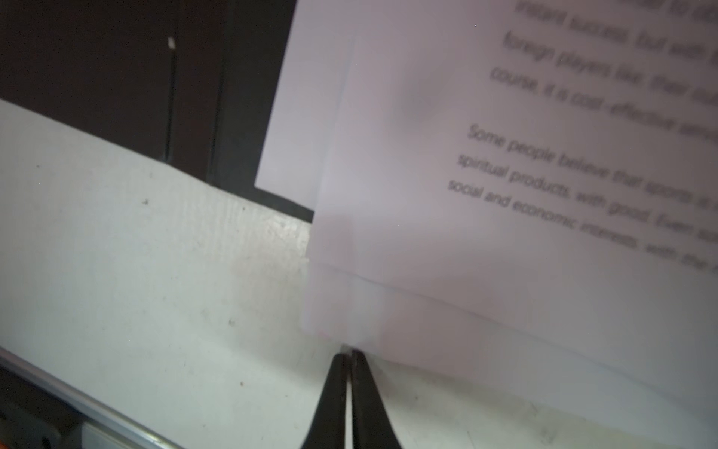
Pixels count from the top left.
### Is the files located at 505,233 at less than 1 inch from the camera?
No

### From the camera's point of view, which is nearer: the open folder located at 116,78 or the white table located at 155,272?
The open folder

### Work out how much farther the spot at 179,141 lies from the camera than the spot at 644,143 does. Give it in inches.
Approx. 0.9 inches

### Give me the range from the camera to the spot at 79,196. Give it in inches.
Approx. 4.0 inches

